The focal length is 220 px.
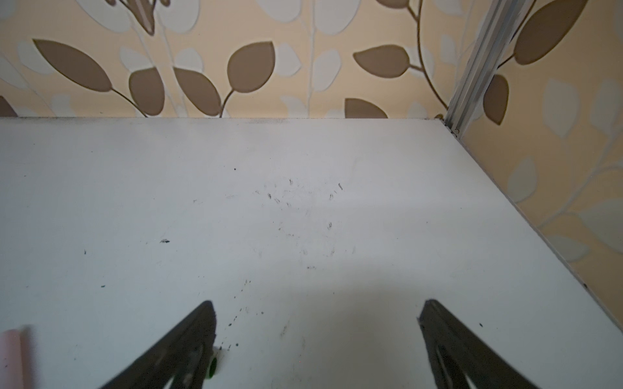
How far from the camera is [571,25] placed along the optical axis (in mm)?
283

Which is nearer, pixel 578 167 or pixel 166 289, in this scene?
pixel 166 289

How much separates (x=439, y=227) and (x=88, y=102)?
69.3 centimetres

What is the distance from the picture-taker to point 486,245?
0.797ft

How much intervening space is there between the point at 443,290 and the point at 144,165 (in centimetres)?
42.7

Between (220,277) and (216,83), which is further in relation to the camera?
(216,83)

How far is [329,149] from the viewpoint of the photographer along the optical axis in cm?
37.3

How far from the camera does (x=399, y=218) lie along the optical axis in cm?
26.9

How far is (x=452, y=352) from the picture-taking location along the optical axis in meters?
0.071

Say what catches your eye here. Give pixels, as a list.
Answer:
- green cap [213, 365]
- pink cap [11, 357]

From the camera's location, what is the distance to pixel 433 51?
40.7 cm

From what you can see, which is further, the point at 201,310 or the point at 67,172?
the point at 67,172

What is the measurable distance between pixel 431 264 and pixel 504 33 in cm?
39.6

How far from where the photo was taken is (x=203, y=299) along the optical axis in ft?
0.651

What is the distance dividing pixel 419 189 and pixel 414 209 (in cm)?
4.1

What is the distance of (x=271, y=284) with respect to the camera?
0.687ft

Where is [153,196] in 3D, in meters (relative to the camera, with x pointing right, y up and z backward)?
(-0.222, -0.009, -0.290)

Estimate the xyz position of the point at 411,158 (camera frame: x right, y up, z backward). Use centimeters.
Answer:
(15.1, 4.7, -35.8)
